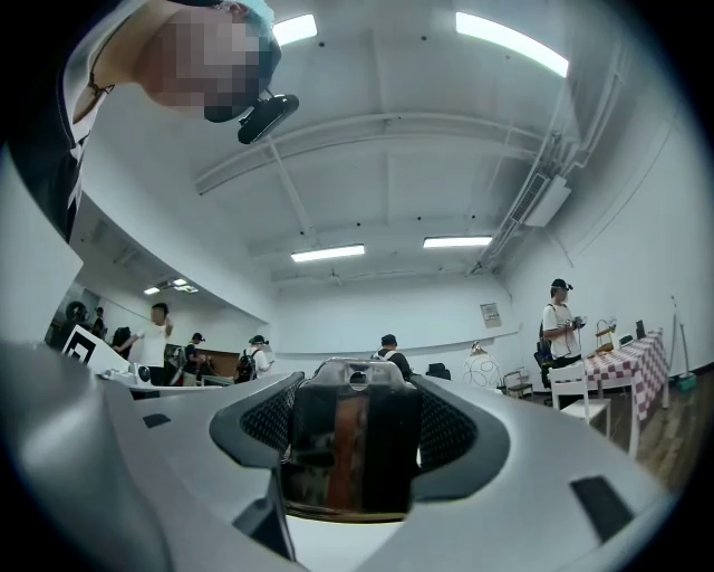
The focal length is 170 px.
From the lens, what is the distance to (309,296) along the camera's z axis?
377.8 centimetres

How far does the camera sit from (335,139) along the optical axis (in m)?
1.57

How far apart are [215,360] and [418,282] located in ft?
17.71

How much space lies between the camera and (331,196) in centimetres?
226.7

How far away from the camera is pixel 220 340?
3503mm

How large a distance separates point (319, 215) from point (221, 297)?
2.08 metres

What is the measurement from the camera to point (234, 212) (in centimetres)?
228.1

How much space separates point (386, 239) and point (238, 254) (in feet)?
9.06

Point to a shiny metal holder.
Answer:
(348,447)

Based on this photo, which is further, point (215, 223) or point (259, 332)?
point (259, 332)

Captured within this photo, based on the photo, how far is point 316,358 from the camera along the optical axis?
10.706ft

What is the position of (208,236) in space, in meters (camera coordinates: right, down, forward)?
(-2.283, -0.803, 1.977)

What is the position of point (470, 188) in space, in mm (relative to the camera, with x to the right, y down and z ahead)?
(1722, -1552, 2066)

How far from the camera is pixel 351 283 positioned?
378.5 centimetres

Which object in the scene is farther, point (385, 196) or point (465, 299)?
point (465, 299)

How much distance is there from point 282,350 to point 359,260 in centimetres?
254.8

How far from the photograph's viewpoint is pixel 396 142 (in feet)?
5.05

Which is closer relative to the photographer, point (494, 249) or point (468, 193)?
point (468, 193)
